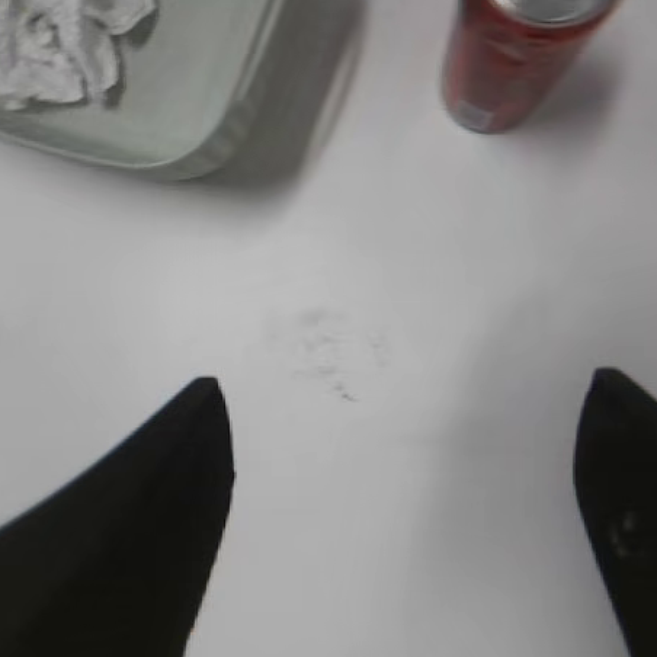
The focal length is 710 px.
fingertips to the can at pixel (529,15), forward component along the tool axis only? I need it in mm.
About 128 millimetres, forward only.

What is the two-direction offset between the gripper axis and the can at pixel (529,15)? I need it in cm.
To line the gripper up with the can at pixel (529,15) in its own frame, it should move 3.9 centimetres right and 5.8 centimetres up.

